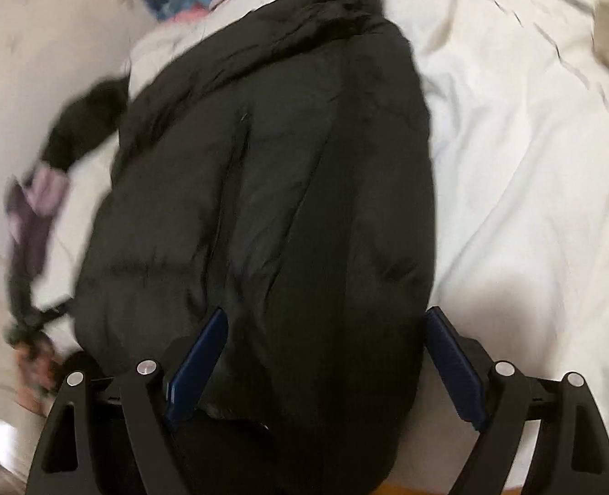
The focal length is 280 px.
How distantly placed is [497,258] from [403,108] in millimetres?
105

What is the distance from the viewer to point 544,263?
0.110 m

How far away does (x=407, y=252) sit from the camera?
12.3cm

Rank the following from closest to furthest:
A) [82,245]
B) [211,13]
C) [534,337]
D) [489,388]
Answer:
[489,388] → [534,337] → [82,245] → [211,13]

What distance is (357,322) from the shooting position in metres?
0.119

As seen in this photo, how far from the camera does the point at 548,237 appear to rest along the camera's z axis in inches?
4.37

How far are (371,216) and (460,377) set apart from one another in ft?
0.274

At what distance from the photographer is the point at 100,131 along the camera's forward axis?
2.217 ft

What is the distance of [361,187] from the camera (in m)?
0.139

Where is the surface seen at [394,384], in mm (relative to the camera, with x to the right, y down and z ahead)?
(38, 60, 107)

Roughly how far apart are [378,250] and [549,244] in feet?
0.329

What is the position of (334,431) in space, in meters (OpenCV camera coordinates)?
(0.012, 0.082, 0.106)

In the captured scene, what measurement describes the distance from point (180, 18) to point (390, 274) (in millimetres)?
1228

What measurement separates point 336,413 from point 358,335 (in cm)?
3.7

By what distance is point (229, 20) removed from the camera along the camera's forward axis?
0.564 m

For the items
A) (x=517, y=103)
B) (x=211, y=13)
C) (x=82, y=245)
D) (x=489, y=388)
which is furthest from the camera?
(x=211, y=13)

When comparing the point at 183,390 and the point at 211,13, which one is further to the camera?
the point at 211,13

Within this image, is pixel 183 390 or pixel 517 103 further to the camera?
pixel 517 103

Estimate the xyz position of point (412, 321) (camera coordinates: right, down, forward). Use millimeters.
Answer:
(47, 33, 113)

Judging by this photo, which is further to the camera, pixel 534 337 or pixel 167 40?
pixel 167 40

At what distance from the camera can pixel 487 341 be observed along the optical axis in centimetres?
11.8

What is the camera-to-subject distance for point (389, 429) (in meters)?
0.103

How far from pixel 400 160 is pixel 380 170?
1.4 centimetres
